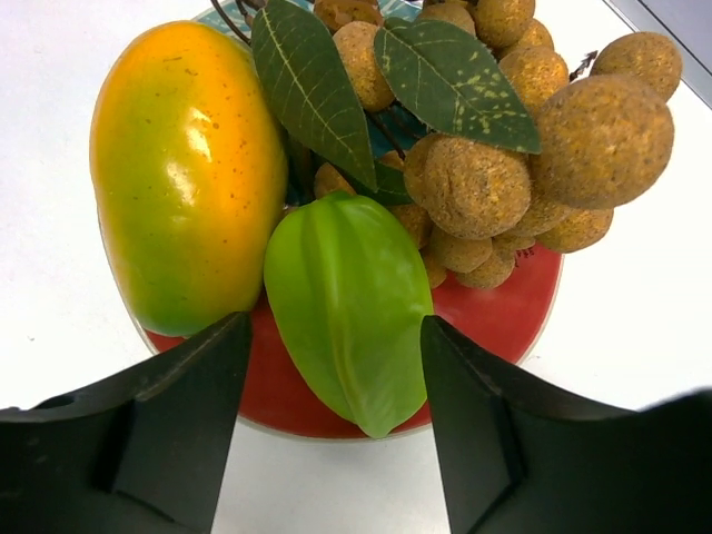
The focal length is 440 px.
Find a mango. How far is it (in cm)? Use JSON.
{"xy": [183, 167], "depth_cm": 12.8}
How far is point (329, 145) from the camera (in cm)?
12.4
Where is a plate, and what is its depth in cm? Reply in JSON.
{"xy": [512, 312], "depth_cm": 20.5}
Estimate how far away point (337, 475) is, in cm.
20.2
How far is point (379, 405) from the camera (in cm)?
15.0
